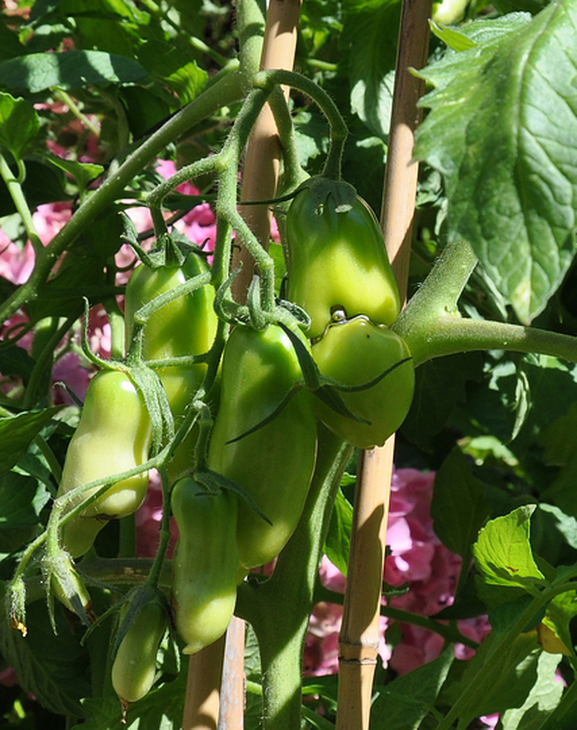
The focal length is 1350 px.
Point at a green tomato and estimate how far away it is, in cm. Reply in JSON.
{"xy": [270, 444], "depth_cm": 46.7}
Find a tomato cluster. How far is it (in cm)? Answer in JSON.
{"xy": [250, 414], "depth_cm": 46.7}
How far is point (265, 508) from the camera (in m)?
0.467
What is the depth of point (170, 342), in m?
0.494
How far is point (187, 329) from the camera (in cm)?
49.5
